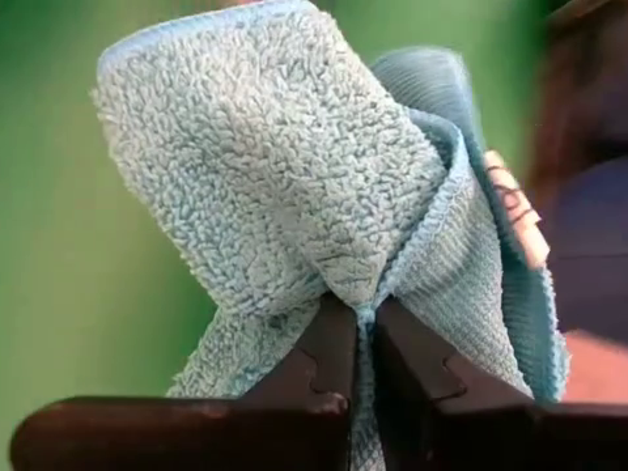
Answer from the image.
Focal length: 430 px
The light blue microfiber towel near (292, 169) is how far from the point at (424, 440)?
1. 2.4 inches 2. 1.5 inches
Answer: 1
Could you estimate how far the light blue microfiber towel near (292, 169) is from the camera?
1. 2.3 inches 2. 3.7 inches
Answer: 2
For the point at (424, 440) and the point at (605, 270), which is farther from the camera?
1. the point at (605, 270) 2. the point at (424, 440)
Answer: 1
Estimate how far from the lens the point at (200, 47) is.
1. 16.2 inches 2. 3.9 inches 3. 7.9 inches 4. 1.9 inches
Answer: 2
Determine whether the point at (134, 240) is positioned at a distance of less than 17 inches from the camera.
1. Yes 2. No
Answer: 1
Can you see whether the point at (295, 160) or the point at (46, 148) is farther from the camera?
1. the point at (46, 148) 2. the point at (295, 160)
Answer: 1
Camera distance of the point at (71, 347)?
1. 6.7 inches 2. 13.3 inches 3. 26.3 inches
Answer: 1
